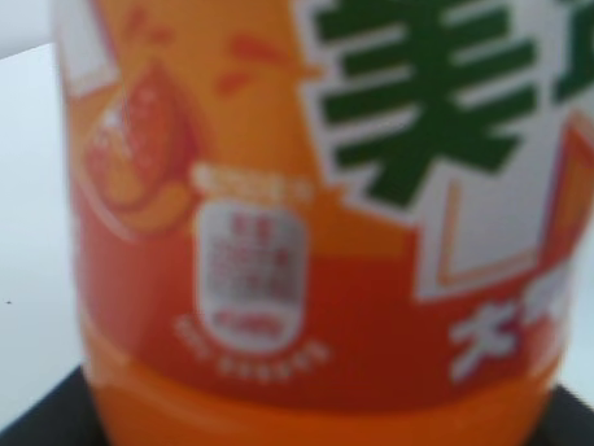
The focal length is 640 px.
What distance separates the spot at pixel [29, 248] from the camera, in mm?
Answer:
257 mm from the camera.
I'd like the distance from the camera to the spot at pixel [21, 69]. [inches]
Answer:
Close to 17.8 in.
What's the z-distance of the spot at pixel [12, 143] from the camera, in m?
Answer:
It's 0.344 m away.
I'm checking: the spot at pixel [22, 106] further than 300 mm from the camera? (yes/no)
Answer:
yes
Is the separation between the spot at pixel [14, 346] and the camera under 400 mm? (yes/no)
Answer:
yes
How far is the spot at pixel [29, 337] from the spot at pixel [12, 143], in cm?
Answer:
Somewhere around 16.8 cm.
